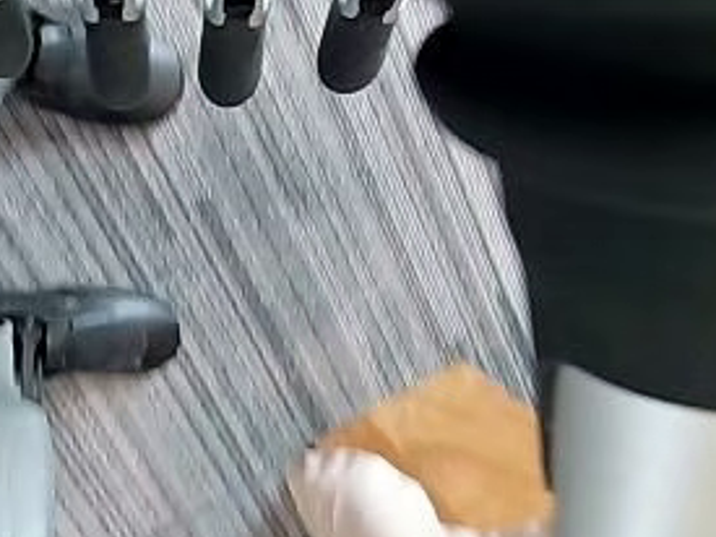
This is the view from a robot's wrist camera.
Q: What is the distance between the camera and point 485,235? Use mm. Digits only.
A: 677
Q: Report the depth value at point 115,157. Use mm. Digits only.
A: 569
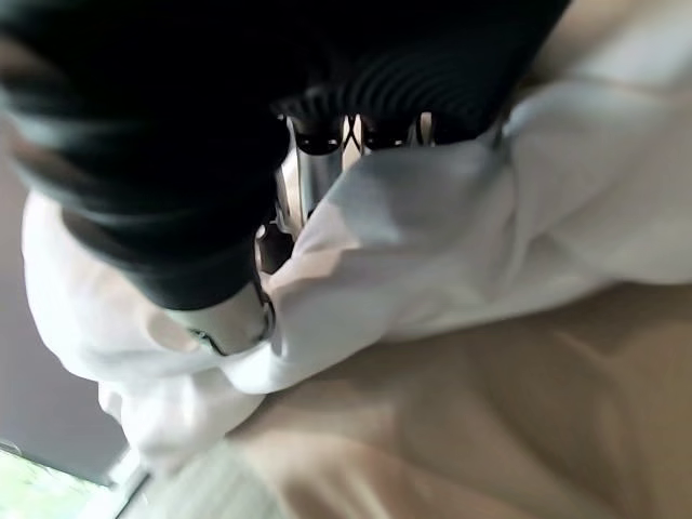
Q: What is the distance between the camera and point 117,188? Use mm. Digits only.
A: 56
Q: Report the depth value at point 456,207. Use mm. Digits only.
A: 105
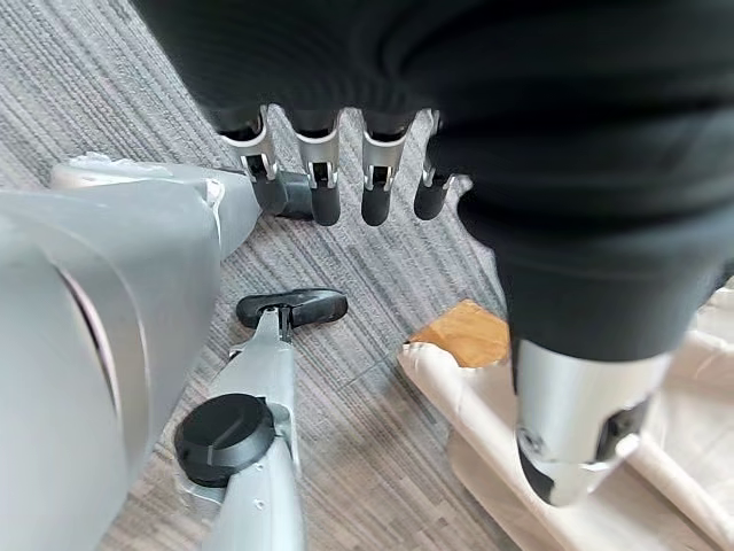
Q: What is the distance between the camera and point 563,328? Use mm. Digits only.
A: 68
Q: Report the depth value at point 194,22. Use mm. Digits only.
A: 61
